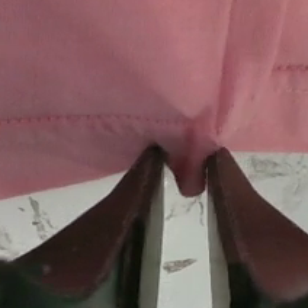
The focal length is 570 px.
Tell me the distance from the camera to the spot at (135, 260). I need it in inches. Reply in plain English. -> Somewhere near 3.4 inches.
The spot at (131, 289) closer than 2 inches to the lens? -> no
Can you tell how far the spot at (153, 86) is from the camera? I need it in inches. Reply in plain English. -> Estimated at 4.8 inches.
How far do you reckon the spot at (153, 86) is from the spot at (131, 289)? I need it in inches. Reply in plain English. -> Roughly 2.1 inches in a straight line.
